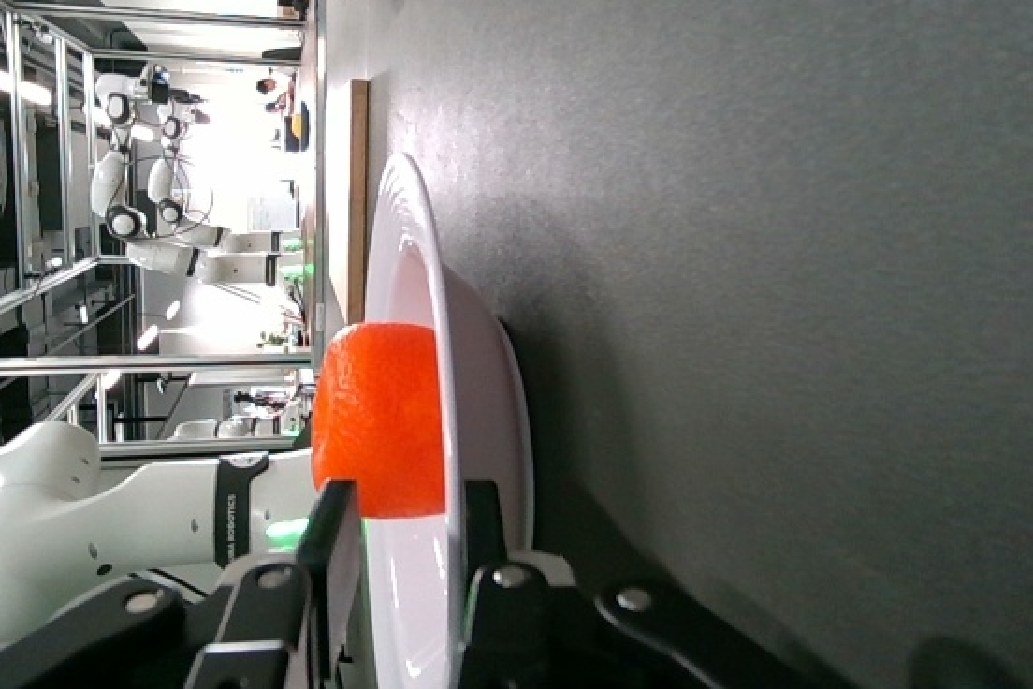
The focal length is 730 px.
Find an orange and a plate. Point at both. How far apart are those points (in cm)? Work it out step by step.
Orange: at (378, 416), depth ≈ 21.0 cm
Plate: at (416, 553), depth ≈ 29.2 cm
Offset across the image ≈ 7.2 cm
Depth offset = 29.2 − 21.0 = 8.2 cm
Distance = √(offset across the image² + depth offset²) = √(7.2² + 8.2²) = 10.9 cm
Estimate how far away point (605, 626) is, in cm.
10.8
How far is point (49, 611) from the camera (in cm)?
68.8
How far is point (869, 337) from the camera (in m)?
0.094
